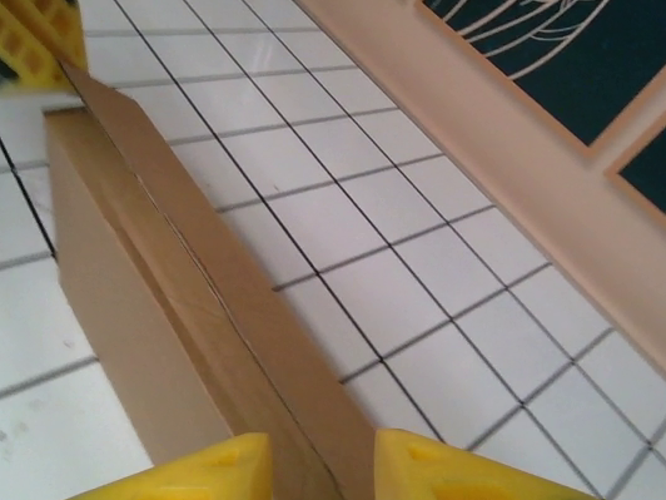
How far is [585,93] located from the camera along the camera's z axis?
1.888 feet

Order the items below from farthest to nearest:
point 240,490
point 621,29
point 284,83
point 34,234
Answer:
point 284,83, point 621,29, point 34,234, point 240,490

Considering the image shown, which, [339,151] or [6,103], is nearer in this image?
[6,103]

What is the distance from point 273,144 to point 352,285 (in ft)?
0.65

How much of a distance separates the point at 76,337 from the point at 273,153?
29.7 centimetres

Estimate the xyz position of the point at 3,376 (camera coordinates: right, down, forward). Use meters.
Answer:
(-0.215, 0.082, 0.308)

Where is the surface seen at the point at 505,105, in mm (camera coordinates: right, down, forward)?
(220, -184, 649)

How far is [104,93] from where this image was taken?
26.2cm

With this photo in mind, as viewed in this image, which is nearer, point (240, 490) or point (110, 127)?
point (240, 490)

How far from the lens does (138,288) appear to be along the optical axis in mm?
221

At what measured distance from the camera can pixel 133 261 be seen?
21.7 centimetres

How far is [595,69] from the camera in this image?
1.845 feet

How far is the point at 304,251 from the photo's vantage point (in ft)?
1.57

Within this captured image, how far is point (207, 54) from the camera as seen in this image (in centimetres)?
63.9

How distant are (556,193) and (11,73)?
58.5 cm

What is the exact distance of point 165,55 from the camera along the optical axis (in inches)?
23.78

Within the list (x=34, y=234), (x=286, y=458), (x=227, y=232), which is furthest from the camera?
(x=34, y=234)

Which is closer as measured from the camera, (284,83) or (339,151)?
(339,151)

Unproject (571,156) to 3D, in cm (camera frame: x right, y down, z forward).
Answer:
(28.3, -11.1, 60.3)

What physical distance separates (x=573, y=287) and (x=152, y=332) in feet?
1.71

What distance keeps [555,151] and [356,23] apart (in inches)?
14.92

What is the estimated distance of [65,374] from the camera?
0.32 m

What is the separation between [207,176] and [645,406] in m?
0.50
